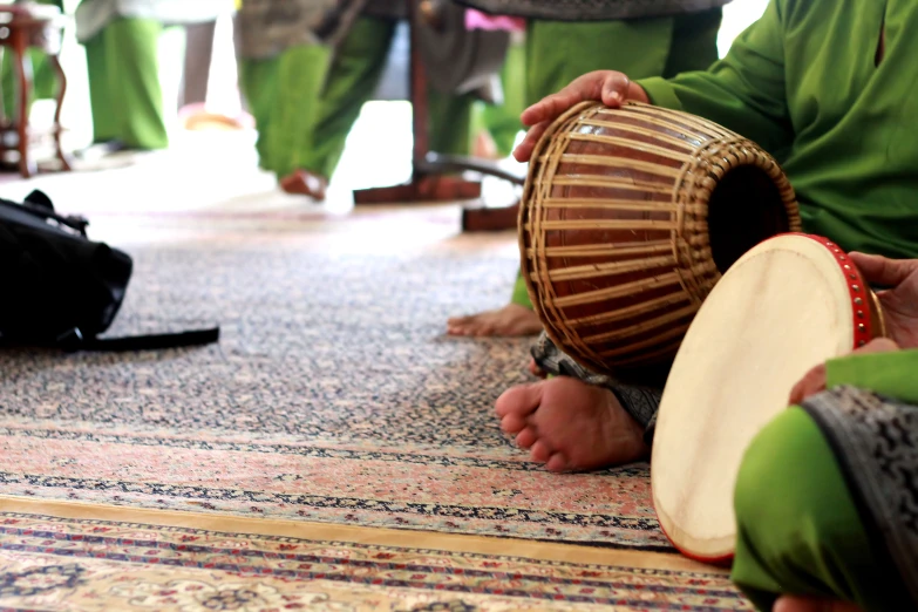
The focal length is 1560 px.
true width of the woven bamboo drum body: 0.3 meters
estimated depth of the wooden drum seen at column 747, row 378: 1.3 meters
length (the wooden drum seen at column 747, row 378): 0.3 meters
